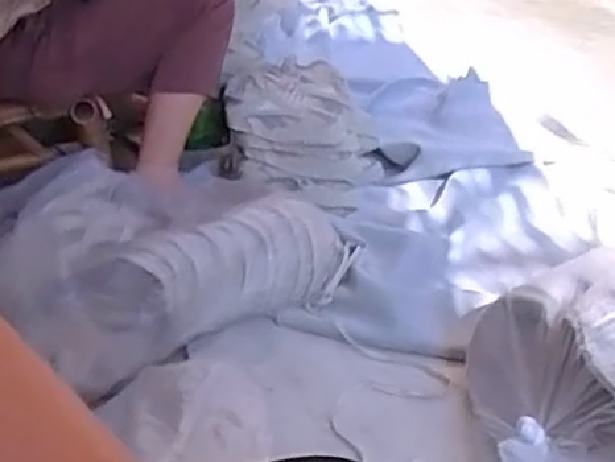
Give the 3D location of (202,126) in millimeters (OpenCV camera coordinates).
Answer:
(-204, -204, 1596)

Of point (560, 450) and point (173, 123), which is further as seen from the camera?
point (173, 123)

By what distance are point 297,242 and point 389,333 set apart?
18.7 cm

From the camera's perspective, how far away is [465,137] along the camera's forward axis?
172.2 centimetres

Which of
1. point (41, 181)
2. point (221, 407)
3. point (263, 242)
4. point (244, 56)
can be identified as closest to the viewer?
point (221, 407)

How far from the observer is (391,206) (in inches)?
59.27

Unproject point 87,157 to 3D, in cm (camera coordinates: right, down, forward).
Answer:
(-34.5, -11.5, 129.4)

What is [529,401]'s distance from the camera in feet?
3.12

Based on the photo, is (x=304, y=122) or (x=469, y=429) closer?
(x=469, y=429)

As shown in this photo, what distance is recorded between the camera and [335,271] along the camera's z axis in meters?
1.24

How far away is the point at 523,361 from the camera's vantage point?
0.99 meters

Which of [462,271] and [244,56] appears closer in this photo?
[462,271]

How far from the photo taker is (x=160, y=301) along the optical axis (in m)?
1.10

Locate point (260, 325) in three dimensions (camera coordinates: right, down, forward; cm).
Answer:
(-6.8, 13.9, 120.2)

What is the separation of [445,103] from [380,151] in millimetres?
328

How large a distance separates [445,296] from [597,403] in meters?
0.41

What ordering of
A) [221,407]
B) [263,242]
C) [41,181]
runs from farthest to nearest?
[41,181] > [263,242] > [221,407]

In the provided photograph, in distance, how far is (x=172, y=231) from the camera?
1145mm

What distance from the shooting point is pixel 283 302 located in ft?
3.95

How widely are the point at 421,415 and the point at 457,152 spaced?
709 millimetres

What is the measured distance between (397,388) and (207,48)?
658mm

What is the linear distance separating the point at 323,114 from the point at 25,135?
1.655 feet

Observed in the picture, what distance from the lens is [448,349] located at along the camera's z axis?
1130 millimetres
